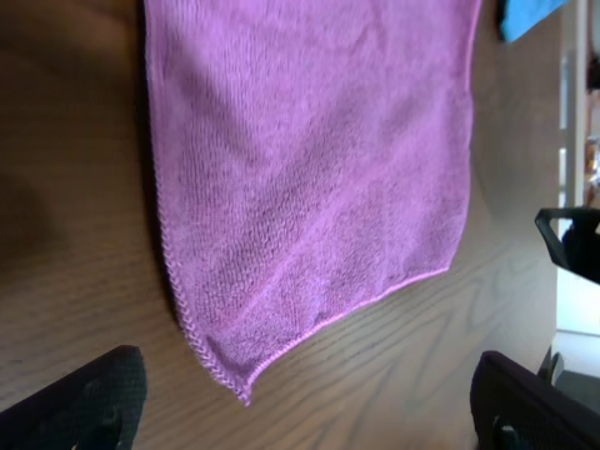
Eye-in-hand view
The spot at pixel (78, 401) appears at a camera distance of 7 cm.
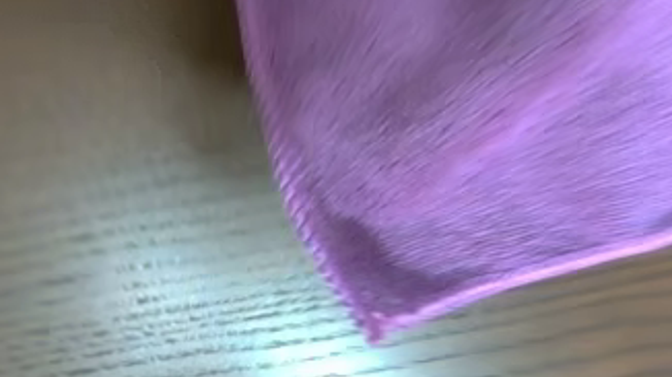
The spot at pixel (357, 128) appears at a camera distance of 14 cm.
